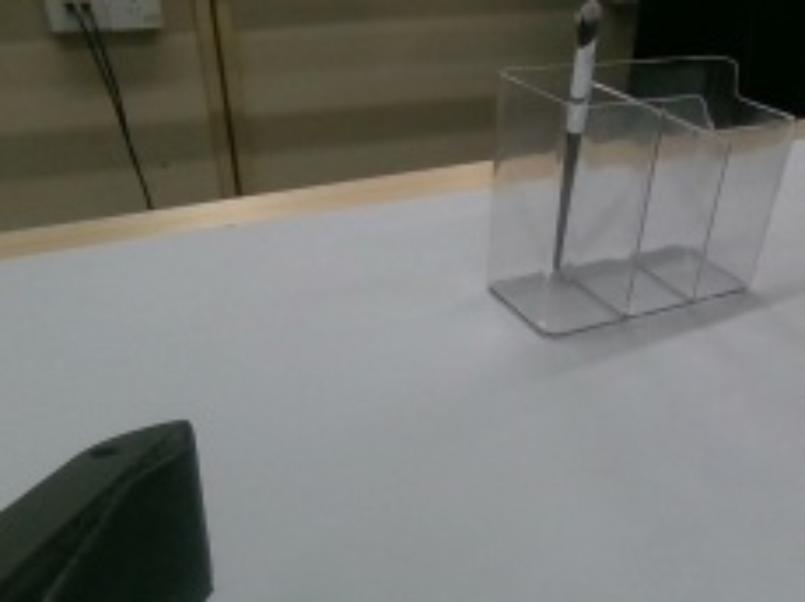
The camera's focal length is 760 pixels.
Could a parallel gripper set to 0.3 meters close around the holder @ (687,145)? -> Yes.
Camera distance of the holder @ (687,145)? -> Maybe 0.311 meters.
